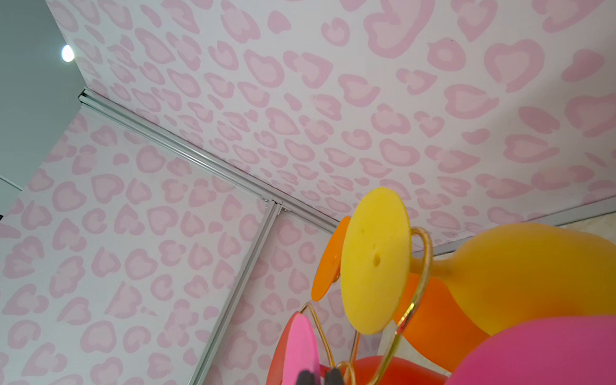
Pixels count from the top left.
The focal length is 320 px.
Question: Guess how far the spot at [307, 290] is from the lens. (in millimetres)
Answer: about 877 millimeters

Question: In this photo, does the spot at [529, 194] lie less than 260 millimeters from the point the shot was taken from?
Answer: no

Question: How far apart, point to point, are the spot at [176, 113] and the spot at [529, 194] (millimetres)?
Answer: about 748 millimeters

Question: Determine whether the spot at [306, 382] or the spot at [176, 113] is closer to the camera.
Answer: the spot at [306, 382]

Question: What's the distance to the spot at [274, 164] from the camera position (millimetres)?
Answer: about 797 millimeters

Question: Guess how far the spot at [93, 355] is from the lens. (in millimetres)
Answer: about 717 millimeters

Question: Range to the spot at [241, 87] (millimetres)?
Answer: about 605 millimeters

